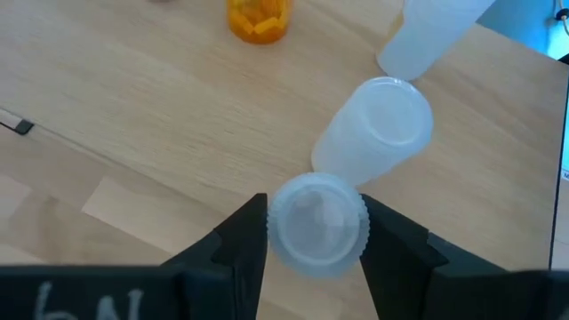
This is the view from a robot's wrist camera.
### Sweeping your gaze up the frame from its lower edge, which would you notice first, the translucent medicine bottle at (316, 221) or the orange bottle at (257, 18)?
the translucent medicine bottle

### If you were aiming the camera, would you swing it right or left to put the shelf board at (133, 106) dead centre?
left

